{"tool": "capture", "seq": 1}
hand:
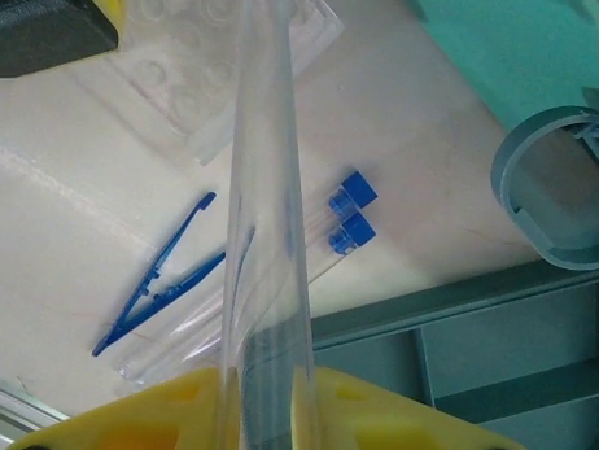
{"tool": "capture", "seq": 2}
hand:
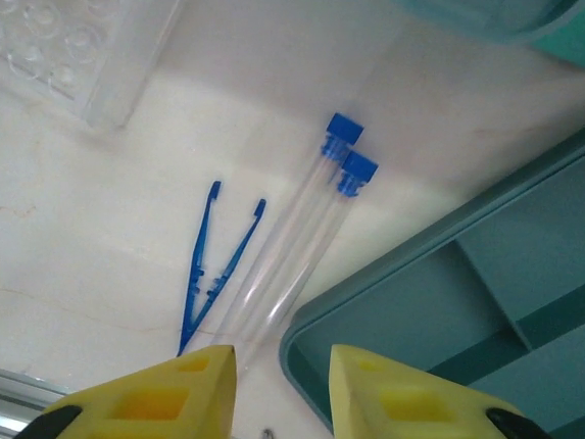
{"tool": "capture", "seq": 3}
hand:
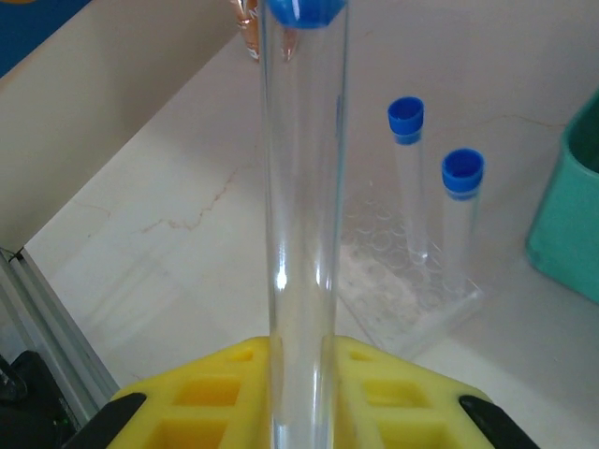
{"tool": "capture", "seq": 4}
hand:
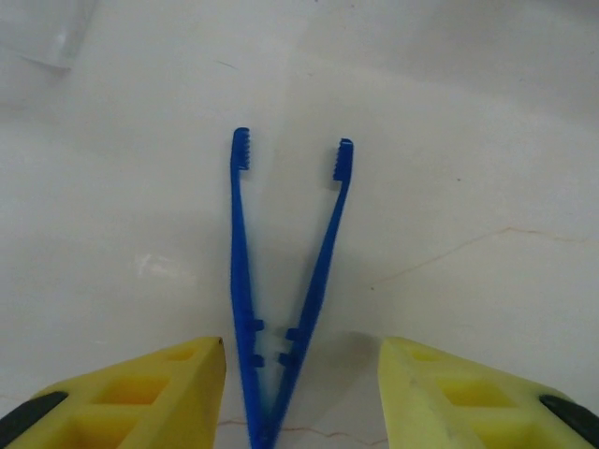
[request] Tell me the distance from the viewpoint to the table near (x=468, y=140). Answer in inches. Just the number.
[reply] 3.5
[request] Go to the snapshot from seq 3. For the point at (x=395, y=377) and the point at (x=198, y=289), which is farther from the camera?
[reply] point at (x=198, y=289)
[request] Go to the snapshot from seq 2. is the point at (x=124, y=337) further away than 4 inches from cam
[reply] Yes
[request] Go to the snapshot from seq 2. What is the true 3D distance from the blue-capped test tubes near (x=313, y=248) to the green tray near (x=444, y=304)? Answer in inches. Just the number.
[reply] 3.0
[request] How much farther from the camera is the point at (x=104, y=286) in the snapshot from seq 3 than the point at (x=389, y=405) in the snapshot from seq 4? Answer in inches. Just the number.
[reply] 12.0
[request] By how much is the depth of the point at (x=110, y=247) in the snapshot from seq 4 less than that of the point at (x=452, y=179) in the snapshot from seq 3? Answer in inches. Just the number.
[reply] 1.7
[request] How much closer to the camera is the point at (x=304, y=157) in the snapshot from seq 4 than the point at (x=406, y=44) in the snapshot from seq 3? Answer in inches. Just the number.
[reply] 13.2
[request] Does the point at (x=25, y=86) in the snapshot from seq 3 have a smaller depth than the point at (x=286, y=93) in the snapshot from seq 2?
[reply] No
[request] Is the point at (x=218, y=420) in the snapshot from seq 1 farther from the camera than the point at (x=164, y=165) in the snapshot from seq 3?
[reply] No
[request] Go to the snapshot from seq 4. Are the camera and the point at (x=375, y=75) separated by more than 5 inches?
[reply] No
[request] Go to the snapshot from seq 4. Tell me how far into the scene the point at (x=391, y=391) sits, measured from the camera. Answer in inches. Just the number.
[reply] 3.2
